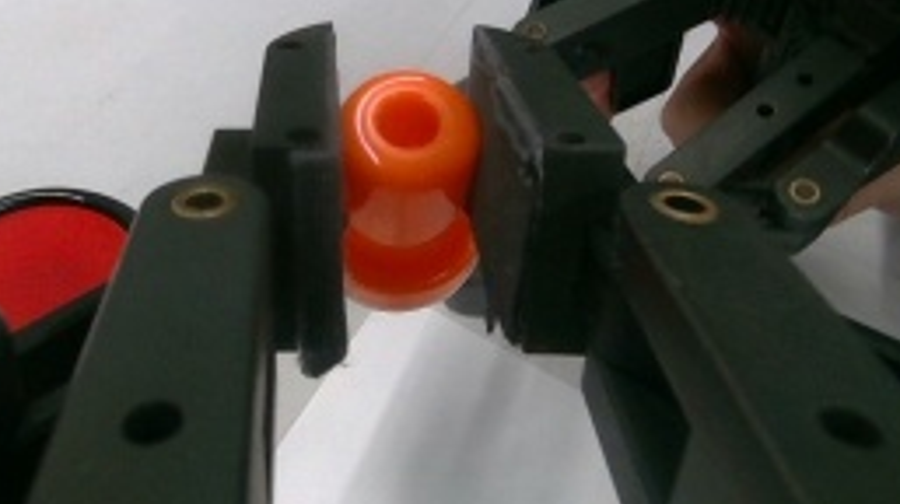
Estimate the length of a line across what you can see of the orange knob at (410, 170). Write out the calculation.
Real span: about 3.3 cm
Opposite edges: (408, 71), (414, 305)
Apparent span = sqrt((414 - 408)^2 + (305 - 71)^2) = 234 px
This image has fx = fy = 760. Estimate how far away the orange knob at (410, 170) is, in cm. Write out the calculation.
Distance from the camera = focal length * real span / apparent span = 760 * 3.3 / 234 = 10.7 cm
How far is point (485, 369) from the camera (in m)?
0.22
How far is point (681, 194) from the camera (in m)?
0.08
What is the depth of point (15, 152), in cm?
25.1
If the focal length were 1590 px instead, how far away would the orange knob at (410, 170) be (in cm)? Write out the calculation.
Distance from the camera = focal length * real span / apparent span = 1590 * 3.3 / 234 = 22.4 cm
